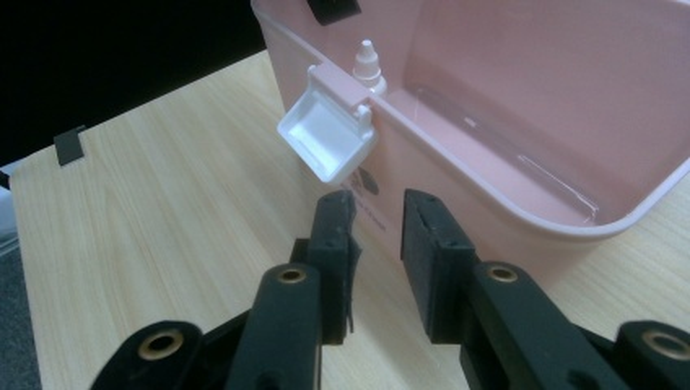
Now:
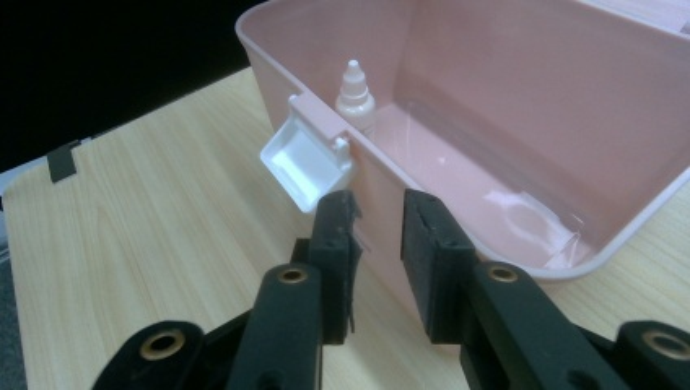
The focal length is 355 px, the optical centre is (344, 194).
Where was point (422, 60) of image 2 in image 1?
[432, 45]
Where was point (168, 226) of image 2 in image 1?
[177, 208]
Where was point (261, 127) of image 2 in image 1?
[269, 112]
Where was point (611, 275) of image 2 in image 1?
[624, 256]
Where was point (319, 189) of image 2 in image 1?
[338, 161]
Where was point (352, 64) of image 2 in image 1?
[365, 44]
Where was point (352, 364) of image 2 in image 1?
[365, 343]
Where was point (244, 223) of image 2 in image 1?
[254, 205]
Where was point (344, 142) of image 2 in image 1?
[366, 109]
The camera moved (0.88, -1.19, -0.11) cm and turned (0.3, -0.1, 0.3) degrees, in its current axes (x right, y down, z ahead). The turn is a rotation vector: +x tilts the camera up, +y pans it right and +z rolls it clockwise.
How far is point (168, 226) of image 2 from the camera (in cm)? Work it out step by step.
Same point in image 1: (177, 208)
Lens distortion: small
Corrected for the turn = (177, 208) rotated by (-0.3, 0.1, -0.3) degrees = (178, 211)
Shift in y = 211 − 226 = -15 px
Pixels from centre = 211 − 194 = 17 px
Depth = (focal length × move down − pixels from centre × move ahead) / shift = (355 × (-1.19) − 17 × (-0.11)) / (-15) = (-422.45 − (-1.87)) / (-15) = -420.58 / (-15) = 28.0 cm
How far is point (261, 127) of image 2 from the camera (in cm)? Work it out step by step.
Same point in image 1: (269, 112)
Lens distortion: small
Corrected for the turn = (269, 112) rotated by (-0.3, 0.1, -0.3) degrees = (269, 114)
Shift in y = 114 − 127 = -13 px
Pixels from centre = 114 − 194 = -80 px
Depth = (focal length × move down − pixels from centre × move ahead) / shift = (355 × (-1.19) − (-80) × (-0.11)) / (-13) = (-422.45 − 8.8) / (-13) = -431.25 / (-13) = 33.2 cm
